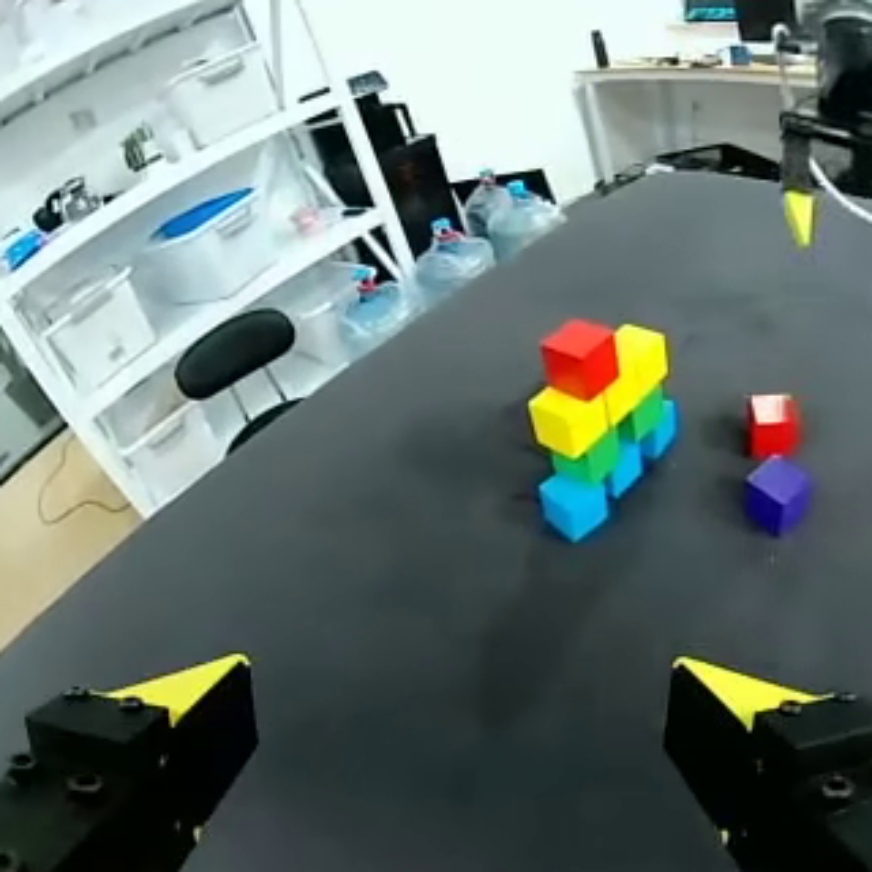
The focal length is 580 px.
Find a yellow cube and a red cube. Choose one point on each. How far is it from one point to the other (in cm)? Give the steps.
Yellow cube: at (573, 423), depth ≈ 30.5 cm
Red cube: at (579, 350), depth ≈ 29.3 cm
Difference in the image plane ≈ 3.8 cm
Depth difference = 30.5 − 29.3 = 1.2 cm
Straight-line distance = √(difference in the image plane² + depth difference²) = √(3.8² + 1.2²) = 4.0 cm
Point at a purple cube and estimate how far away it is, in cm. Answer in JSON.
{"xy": [777, 491], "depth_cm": 29.3}
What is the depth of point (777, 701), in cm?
8.0
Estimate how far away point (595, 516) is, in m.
0.348
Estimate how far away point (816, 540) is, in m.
0.293
